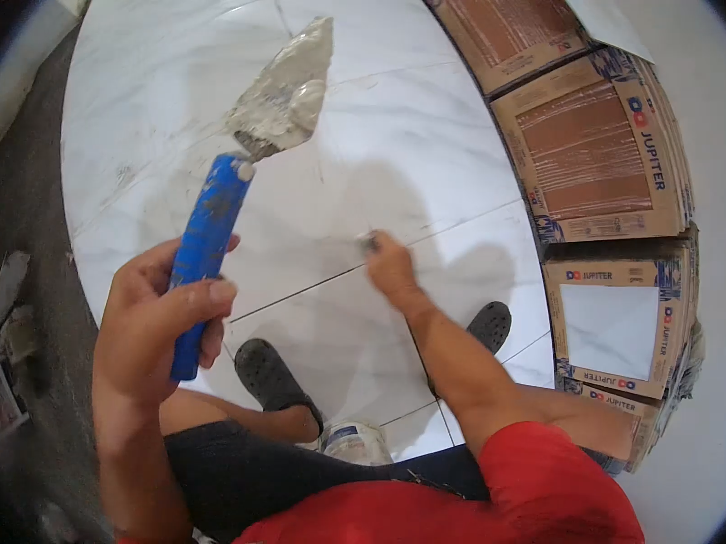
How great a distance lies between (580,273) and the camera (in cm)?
54.1

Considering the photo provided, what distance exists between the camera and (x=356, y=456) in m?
0.487

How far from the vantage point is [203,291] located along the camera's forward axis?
0.138 meters

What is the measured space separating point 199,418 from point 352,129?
1.878 feet

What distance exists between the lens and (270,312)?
57.7 cm

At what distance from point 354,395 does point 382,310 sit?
0.217 metres

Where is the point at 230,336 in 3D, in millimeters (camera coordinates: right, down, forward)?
(-295, 142, 563)

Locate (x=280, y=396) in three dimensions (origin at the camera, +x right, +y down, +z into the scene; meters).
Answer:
(-0.181, 0.271, 0.554)

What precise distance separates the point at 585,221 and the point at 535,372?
1.555 ft

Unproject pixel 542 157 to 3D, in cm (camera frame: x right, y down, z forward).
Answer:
(42.8, -27.7, 53.1)

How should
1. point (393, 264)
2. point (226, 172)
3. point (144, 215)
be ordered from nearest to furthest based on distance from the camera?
point (226, 172)
point (393, 264)
point (144, 215)

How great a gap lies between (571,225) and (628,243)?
161 millimetres

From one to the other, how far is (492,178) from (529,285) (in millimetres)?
298

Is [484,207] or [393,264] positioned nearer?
[393,264]

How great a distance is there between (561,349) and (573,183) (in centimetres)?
50.5

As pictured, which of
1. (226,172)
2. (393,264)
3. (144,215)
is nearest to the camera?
(226,172)

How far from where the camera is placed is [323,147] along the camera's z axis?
0.543 m

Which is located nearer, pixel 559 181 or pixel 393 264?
pixel 393 264

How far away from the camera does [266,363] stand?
1.752ft

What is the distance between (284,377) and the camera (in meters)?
0.562

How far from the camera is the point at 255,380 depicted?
21.23 inches

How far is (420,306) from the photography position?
1.262ft
